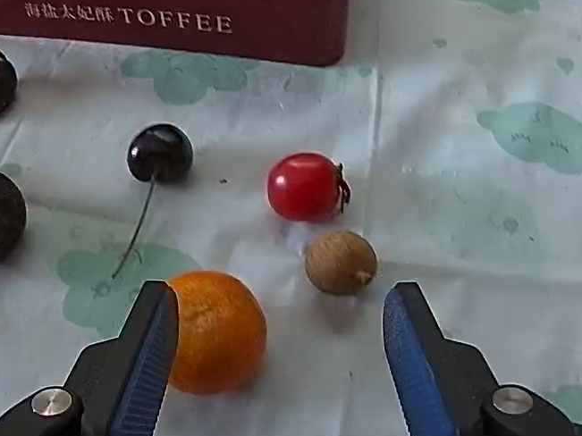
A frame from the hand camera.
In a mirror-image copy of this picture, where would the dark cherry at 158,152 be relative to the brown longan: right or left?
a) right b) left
a)
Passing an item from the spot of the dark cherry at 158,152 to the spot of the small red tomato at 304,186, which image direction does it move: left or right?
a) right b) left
a)
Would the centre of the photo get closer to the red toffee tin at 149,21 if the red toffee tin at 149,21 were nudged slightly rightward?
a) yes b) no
a)
